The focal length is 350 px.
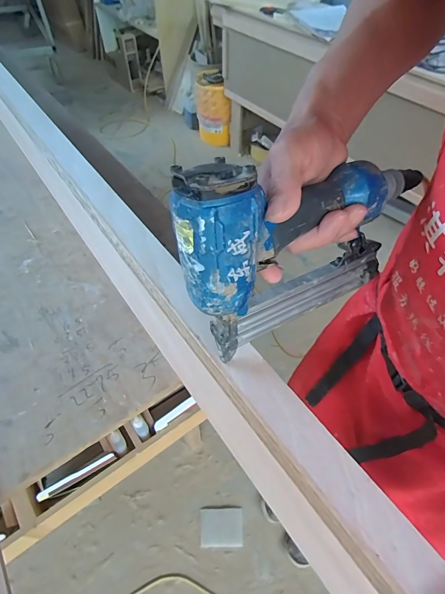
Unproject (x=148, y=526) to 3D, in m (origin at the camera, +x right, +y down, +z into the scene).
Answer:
(-0.216, 0.672, 1.026)

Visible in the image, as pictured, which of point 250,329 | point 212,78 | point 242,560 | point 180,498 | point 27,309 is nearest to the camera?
point 250,329

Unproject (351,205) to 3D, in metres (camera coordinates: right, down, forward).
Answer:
(0.110, -0.077, 0.296)

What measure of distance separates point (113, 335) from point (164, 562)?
81.3 cm

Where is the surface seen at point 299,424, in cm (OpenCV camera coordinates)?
(6.5, 10.8, 29.5)

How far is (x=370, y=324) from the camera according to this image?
49.3 centimetres

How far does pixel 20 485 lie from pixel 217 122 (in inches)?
94.84

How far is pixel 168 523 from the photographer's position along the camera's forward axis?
3.370ft

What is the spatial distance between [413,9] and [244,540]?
3.863 ft

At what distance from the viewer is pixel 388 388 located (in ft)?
1.45

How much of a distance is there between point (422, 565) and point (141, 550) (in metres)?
0.99

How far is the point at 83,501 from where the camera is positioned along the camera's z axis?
0.60 meters

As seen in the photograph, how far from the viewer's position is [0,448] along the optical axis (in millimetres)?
425

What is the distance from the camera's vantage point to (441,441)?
410 millimetres

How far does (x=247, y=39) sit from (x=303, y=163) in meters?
2.12

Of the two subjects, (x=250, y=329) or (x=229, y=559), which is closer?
(x=250, y=329)

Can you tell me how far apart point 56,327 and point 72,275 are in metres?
0.11

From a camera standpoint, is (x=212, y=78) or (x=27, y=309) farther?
(x=212, y=78)

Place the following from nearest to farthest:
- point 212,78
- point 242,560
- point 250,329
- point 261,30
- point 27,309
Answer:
point 250,329, point 27,309, point 242,560, point 261,30, point 212,78

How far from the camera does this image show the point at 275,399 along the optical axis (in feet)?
1.02

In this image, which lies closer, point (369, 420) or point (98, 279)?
point (369, 420)

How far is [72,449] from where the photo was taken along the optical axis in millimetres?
424

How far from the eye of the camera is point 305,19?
1.61m
